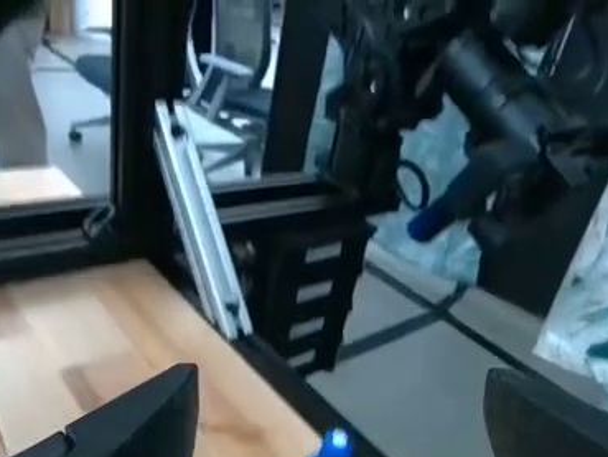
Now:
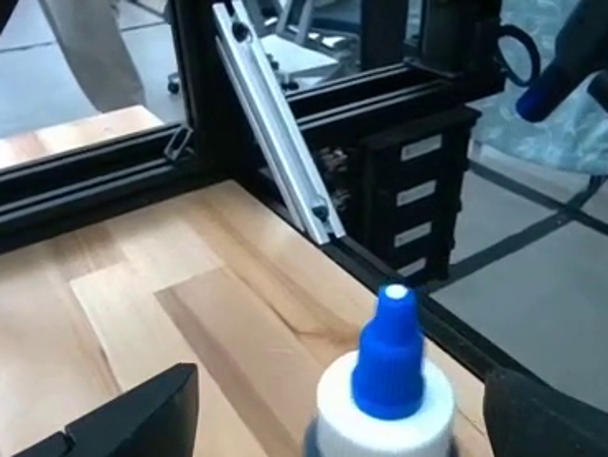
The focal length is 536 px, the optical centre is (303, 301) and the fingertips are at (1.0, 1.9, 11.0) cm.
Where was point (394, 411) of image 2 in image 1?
out of view
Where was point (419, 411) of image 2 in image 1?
out of view
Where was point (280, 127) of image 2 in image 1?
[204, 223]
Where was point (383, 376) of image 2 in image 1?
out of view
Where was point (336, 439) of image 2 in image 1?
out of view
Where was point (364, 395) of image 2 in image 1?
out of view
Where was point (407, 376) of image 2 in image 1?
out of view
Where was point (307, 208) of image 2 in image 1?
[220, 301]
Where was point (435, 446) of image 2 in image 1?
out of view
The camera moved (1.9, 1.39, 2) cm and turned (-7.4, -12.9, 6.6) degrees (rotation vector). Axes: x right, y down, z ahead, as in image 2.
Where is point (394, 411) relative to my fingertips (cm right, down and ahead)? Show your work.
In image 1: out of view, so can't triangulate
Depth: about 9.8 cm
Right of the camera = (x - centre x) * depth / focal length = (394 - 303) * 9.8 / 536 = 1.7 cm
Down from the camera = (y - centre y) * depth / focal length = (411 - 301) * 9.8 / 536 = 2.0 cm
Offset = (right, down, depth) - fingertips = (1.7, 2.0, 9.8) - (1.0, 1.9, 11.0) = (0.7, 0.1, -1.2) cm
Would the fingertips close on that exact spot? yes
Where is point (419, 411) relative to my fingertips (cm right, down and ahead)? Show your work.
In image 1: out of view, so can't triangulate
Depth: about 10.0 cm
Right of the camera = (x - centre x) * depth / focal length = (419 - 303) * 10.0 / 536 = 2.2 cm
Down from the camera = (y - centre y) * depth / focal length = (411 - 301) * 10.0 / 536 = 2.1 cm
Offset = (right, down, depth) - fingertips = (2.2, 2.1, 10.0) - (1.0, 1.9, 11.0) = (1.2, 0.2, -1.0) cm
Would the fingertips close on that exact spot? yes
